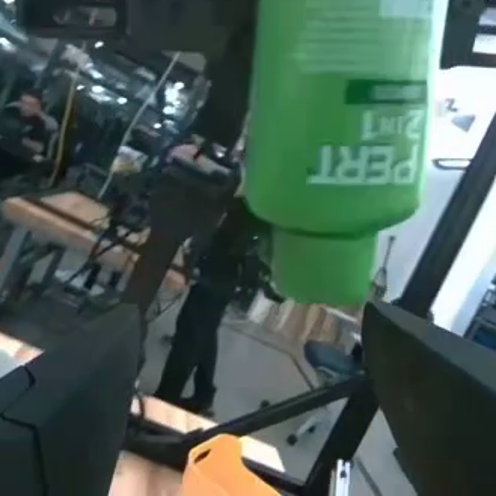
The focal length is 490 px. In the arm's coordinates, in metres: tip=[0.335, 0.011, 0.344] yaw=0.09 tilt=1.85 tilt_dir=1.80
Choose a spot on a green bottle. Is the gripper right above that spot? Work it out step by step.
Green bottle: at (352, 5)
Going straight down, the gripper lands at: (257, 314)
Error right in the picture: about -0.012 m (measured parallel to the ground, though from here the point appears right of the landing spot)
Error up in the picture: about -0.017 m (measured parallel to the ground, though from here the point appears above the landing spot)
Picture right, in the arm's axes = (cos(yaw), sin(yaw)) = (cos(0.09), sin(0.09)) = (0.996, 0.090)
Picture up, in the arm's axes = (-sin(yaw), cos(yaw)) = (-0.090, 0.996)
Move = error right * picture right + error up * picture up = -0.012 * (0.996, 0.090) + (-0.017) * (-0.090, 0.996) = (-0.010, -0.018) m
New position = tip + move = (0.335, 0.011) + (-0.010, -0.018) = (0.325, -0.007) m
Length of the move = sqrt((-0.010)^2 + (-0.018)^2) = 0.021 m
Lined up (within 0.02 m)? 0.021 >= 0.02, so no
